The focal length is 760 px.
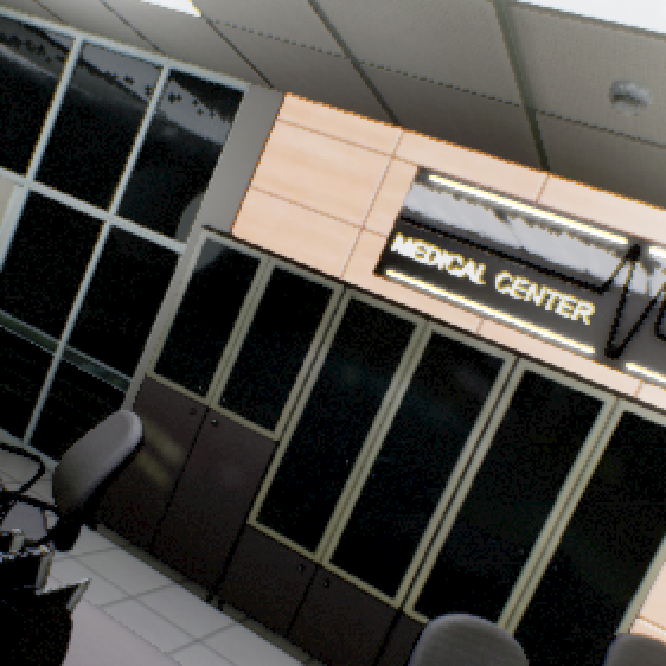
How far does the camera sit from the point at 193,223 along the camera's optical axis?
226 inches

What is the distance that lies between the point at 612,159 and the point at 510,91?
0.72 metres

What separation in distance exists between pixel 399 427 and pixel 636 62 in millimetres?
2193

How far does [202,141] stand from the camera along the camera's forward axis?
5.81m

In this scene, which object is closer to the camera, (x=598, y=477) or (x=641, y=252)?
(x=598, y=477)

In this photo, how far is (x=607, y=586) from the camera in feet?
12.7

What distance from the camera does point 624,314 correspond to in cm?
452

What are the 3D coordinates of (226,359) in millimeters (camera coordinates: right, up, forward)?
(-691, -191, 4832)

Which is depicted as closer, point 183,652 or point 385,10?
point 385,10

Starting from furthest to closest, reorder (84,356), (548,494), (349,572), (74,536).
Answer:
1. (84,356)
2. (349,572)
3. (548,494)
4. (74,536)

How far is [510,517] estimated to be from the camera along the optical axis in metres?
4.09

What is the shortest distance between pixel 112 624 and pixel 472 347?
2.59 m

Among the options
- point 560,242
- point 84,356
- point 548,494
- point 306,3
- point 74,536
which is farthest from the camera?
point 84,356

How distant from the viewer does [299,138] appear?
5.50m

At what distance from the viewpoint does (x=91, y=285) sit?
19.7ft

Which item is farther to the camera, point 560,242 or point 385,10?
point 560,242

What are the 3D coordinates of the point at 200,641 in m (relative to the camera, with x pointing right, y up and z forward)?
(-0.77, -1.78, 4.15)

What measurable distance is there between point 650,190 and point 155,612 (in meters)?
3.66

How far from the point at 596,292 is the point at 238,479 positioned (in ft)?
7.92

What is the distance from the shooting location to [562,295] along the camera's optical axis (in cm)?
466

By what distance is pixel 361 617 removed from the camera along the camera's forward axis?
428 cm

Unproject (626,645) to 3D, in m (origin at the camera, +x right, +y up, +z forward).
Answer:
(1.35, -1.46, 3.42)

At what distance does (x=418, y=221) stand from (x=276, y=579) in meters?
2.45
